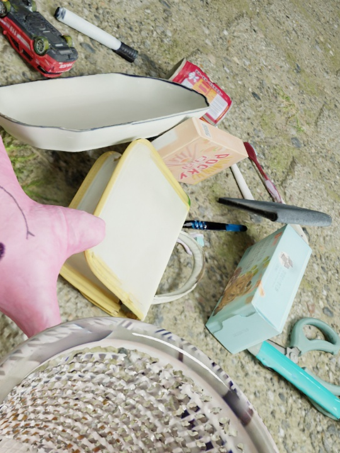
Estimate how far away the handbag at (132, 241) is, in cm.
60.1
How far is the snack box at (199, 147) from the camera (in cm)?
69.0
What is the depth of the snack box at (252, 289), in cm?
69.4
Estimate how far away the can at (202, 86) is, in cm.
81.7
